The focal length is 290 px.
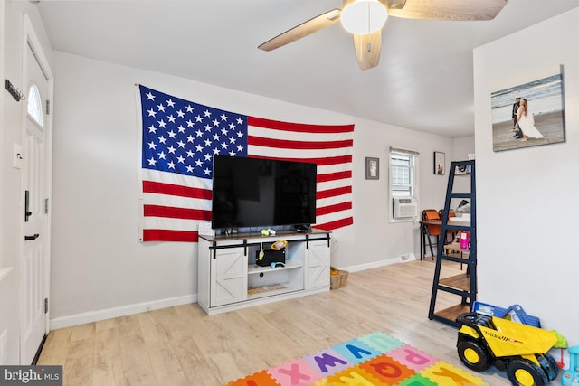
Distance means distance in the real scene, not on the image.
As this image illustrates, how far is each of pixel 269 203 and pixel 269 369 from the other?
1887 millimetres

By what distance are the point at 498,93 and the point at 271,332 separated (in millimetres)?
2821

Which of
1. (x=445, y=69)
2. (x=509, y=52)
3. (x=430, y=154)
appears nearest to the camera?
(x=509, y=52)

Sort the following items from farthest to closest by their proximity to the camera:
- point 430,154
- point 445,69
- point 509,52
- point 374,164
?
point 430,154, point 374,164, point 445,69, point 509,52

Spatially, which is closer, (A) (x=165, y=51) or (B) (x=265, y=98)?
(A) (x=165, y=51)

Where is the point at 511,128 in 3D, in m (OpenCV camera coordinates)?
(1.79, -0.52, 2.37)

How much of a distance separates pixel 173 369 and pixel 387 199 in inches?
169

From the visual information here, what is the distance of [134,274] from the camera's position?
304 cm

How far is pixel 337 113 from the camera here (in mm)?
4656

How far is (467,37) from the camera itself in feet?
8.06

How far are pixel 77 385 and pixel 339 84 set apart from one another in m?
3.56

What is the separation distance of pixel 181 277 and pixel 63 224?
123 cm

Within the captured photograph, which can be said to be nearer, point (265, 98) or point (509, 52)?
point (509, 52)

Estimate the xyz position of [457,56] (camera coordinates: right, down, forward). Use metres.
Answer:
(1.59, -1.29, 2.79)

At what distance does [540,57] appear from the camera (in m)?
2.24

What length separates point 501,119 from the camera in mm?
2426

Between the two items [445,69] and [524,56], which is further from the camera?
[445,69]

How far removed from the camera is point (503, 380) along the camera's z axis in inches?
77.9

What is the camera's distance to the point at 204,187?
11.2ft

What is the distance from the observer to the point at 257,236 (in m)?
3.38

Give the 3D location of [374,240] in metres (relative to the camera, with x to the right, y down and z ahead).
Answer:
(1.46, 0.81, 5.10)

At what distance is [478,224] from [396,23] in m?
1.83

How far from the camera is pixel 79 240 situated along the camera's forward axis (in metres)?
2.79
